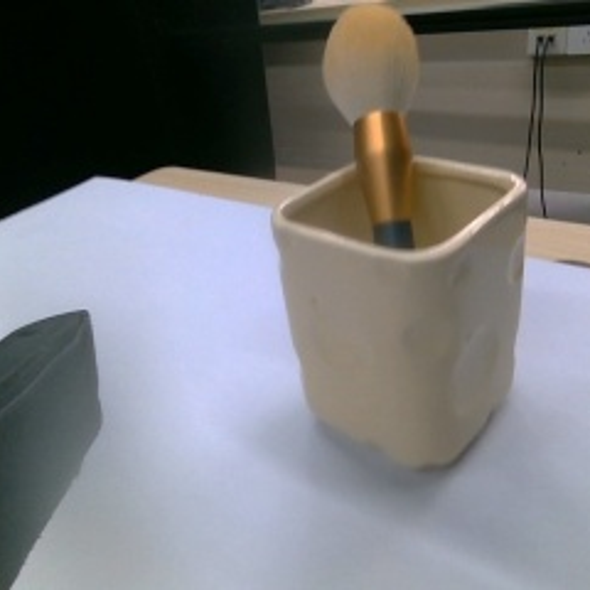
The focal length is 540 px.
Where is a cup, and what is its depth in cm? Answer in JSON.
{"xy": [401, 313], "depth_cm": 18.1}
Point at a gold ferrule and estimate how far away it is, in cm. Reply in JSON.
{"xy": [379, 138], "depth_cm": 22.3}
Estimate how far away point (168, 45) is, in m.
1.181
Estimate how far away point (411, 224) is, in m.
0.228
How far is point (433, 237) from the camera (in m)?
0.247
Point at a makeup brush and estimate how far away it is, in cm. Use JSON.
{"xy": [372, 45], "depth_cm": 21.6}
